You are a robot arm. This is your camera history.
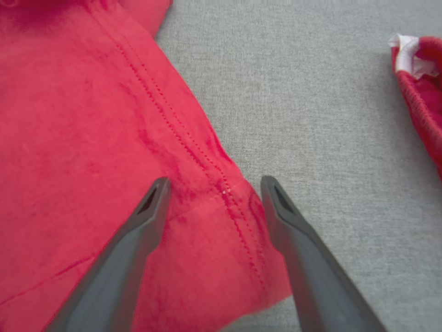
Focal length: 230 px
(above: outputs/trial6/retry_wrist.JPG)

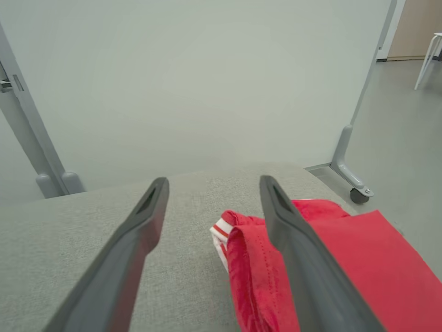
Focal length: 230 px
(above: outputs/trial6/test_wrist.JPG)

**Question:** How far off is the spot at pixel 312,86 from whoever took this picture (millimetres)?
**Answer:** 741mm

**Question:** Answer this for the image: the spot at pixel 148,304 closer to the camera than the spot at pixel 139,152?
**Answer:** Yep

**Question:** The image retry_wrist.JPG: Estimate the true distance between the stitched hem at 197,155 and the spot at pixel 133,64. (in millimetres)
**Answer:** 67mm

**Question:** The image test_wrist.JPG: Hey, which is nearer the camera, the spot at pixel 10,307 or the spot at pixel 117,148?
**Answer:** The spot at pixel 10,307

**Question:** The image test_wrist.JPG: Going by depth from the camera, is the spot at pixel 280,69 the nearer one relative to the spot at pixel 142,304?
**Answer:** Nope

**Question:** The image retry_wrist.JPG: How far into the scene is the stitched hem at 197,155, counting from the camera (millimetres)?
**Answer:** 109mm

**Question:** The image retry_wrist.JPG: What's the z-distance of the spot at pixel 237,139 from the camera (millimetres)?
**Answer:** 128mm

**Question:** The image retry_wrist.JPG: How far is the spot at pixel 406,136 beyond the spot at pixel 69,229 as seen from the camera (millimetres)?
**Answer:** 48mm

